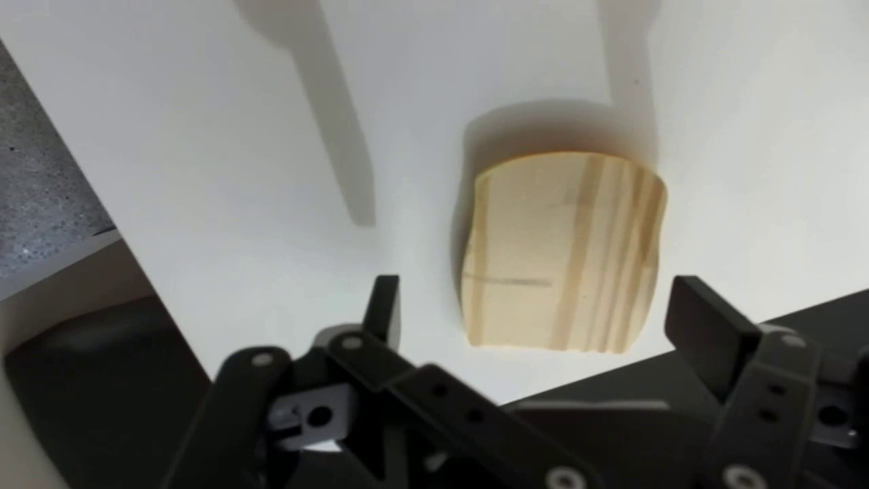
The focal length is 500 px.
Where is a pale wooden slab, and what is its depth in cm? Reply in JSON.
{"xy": [563, 258], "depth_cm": 16.8}
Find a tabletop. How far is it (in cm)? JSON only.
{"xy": [237, 170], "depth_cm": 15.7}
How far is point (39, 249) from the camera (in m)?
0.935
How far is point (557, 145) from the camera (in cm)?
15.7
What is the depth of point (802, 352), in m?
0.113
